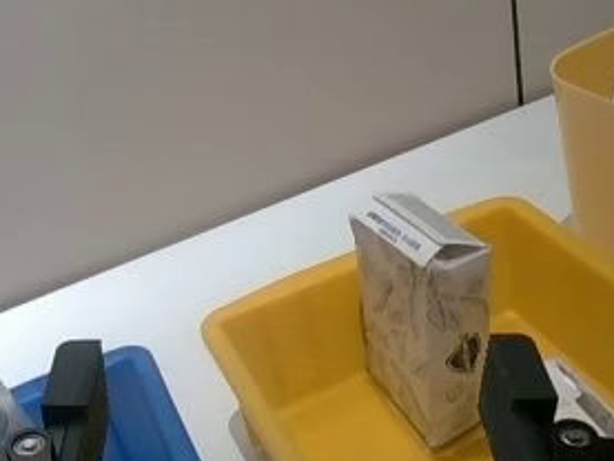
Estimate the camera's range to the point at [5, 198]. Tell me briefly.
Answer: 0.548 m, roughly.
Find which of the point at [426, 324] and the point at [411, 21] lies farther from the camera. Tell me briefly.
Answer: My answer is the point at [411, 21].
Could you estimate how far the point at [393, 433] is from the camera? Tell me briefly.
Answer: About 0.434 m.
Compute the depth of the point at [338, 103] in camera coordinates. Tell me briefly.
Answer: Looks like 0.652 m.
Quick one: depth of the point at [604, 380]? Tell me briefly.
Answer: The depth is 0.428 m.
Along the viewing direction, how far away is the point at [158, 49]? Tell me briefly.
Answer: I'd say 0.562 m.
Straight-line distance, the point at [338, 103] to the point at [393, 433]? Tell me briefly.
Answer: Approximately 0.294 m.
